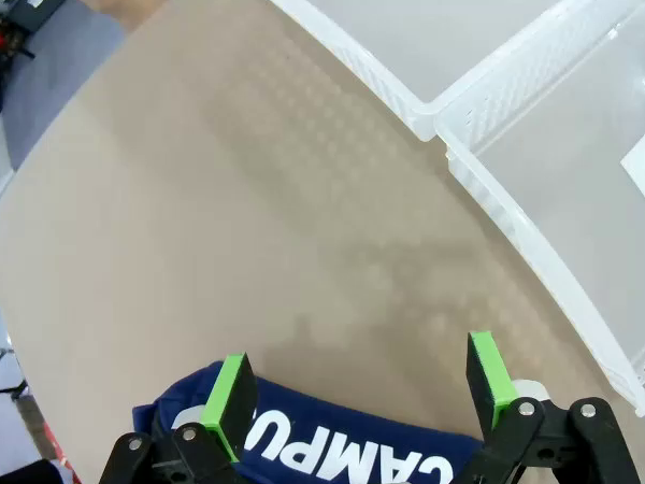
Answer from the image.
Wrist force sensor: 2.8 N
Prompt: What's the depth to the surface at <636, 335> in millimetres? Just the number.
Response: 196

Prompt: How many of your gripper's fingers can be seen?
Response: Two gripper fingers can be seen.

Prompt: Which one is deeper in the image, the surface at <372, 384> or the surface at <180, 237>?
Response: surface at <180, 237>

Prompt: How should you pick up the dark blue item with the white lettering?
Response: Close your fingers gently around it.

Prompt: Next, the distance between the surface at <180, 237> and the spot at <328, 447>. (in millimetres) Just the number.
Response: 182

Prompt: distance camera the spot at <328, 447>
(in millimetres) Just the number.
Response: 211

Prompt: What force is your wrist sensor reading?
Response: The wrist force sensor reads 2.8 N.

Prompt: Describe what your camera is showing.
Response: Your two black and green gripper fingers are over a dark blue item with white lettering on a tan surface, with white plastic containers at the upper right.

